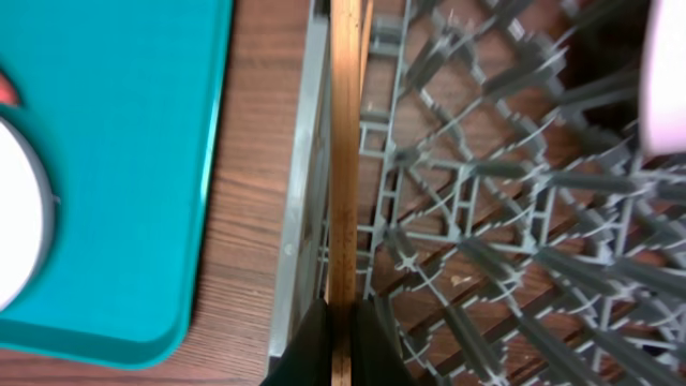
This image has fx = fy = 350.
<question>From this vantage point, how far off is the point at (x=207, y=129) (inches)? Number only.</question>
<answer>9.8</answer>
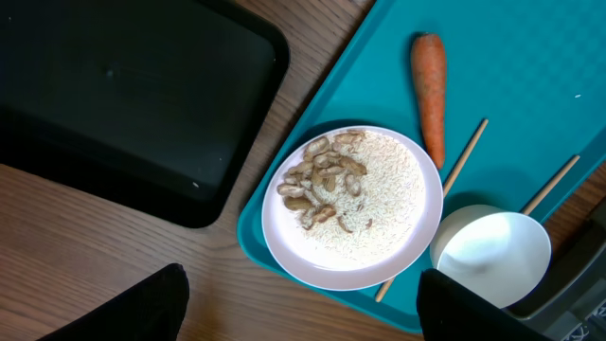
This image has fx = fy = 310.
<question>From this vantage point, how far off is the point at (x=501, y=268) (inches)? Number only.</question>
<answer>13.7</answer>
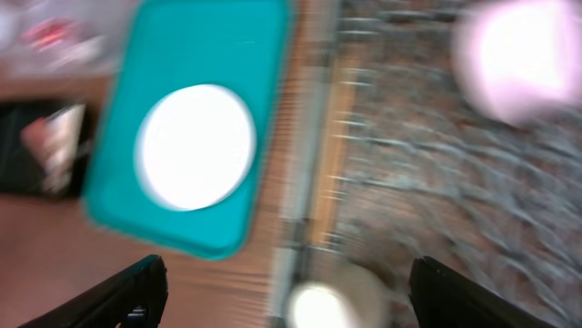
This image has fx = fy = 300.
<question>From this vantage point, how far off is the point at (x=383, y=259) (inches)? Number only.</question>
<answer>13.7</answer>
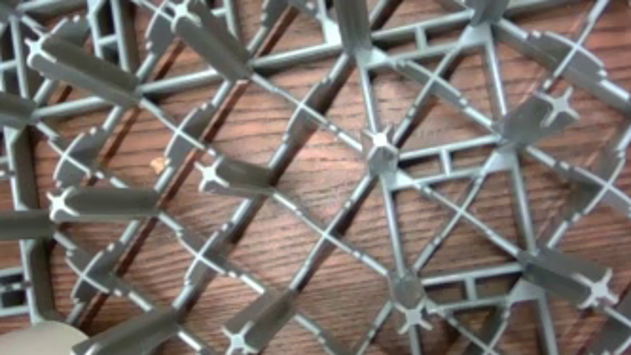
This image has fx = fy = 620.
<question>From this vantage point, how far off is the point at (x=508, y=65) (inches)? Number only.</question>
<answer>10.6</answer>
